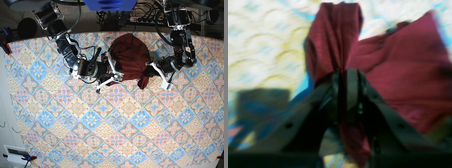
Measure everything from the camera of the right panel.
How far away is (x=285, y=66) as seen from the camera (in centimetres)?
13.6

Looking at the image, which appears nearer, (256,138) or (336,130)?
(256,138)

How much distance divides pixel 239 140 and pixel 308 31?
4.89 inches

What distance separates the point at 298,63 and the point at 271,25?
4.3 centimetres

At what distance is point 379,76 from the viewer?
0.571 ft

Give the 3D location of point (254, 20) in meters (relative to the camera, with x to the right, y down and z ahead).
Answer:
(-0.079, -0.060, 0.123)

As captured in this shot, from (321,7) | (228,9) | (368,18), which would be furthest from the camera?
(368,18)

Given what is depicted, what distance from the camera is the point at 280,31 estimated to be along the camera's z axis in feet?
0.43

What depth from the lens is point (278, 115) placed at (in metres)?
0.14

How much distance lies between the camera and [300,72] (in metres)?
0.14

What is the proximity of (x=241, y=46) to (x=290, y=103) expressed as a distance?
0.07 meters

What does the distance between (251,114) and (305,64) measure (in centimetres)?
7.1

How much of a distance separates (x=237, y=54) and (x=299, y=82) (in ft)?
0.19

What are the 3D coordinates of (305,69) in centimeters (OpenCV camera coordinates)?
(-3.7, -1.6, 14.4)

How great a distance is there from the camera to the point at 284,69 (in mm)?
136

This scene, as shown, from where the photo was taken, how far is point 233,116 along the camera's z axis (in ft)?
0.39

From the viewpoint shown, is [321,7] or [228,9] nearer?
[228,9]

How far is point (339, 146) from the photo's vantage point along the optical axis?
16.3 centimetres

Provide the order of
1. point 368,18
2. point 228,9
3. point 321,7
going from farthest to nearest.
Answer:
point 368,18
point 321,7
point 228,9

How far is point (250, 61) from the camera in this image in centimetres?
12.3

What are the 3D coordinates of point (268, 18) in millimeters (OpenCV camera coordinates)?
(-69, -64, 128)

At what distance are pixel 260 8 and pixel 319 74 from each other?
83 millimetres

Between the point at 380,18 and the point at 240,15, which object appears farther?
the point at 380,18
